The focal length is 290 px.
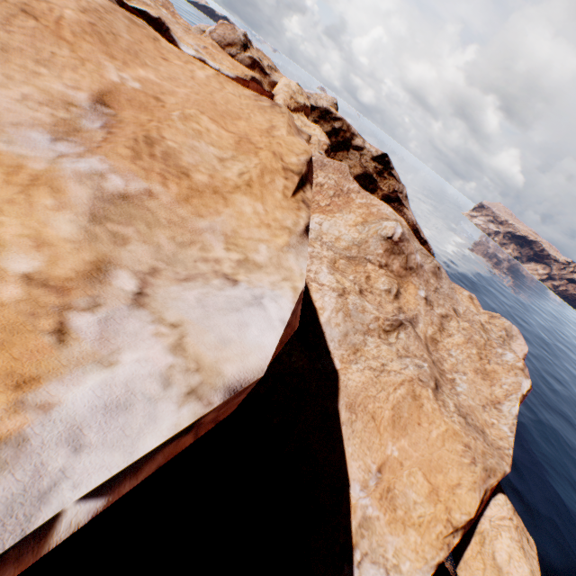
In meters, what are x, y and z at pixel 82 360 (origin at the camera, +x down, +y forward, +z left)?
(0.62, 2.47, 1.77)

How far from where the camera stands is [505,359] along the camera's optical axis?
19.1 metres

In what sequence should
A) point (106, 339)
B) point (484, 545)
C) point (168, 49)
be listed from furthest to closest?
1. point (484, 545)
2. point (168, 49)
3. point (106, 339)

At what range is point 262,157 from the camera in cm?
633

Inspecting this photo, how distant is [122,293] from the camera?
10.3 ft

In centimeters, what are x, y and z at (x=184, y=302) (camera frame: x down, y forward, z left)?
(18, 343, 123)

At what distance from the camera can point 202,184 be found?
5.11 meters

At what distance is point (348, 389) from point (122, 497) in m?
9.68

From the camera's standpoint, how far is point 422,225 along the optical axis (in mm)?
76250

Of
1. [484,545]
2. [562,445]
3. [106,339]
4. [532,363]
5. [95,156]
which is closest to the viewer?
[106,339]

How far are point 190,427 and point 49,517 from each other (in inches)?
41.7

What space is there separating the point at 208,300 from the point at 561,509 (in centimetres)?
3567

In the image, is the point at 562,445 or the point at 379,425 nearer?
the point at 379,425

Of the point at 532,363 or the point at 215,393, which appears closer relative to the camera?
the point at 215,393

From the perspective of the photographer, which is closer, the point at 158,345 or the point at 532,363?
the point at 158,345

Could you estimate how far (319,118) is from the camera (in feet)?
156

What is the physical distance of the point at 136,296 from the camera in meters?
3.22

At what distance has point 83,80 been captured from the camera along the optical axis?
187 inches

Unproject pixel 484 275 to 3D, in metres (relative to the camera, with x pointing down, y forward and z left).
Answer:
(-3.17, 75.19, -51.34)

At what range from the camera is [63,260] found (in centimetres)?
305

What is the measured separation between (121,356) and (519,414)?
135 feet

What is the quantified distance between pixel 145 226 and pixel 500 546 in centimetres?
1688

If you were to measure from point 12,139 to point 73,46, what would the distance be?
113 inches
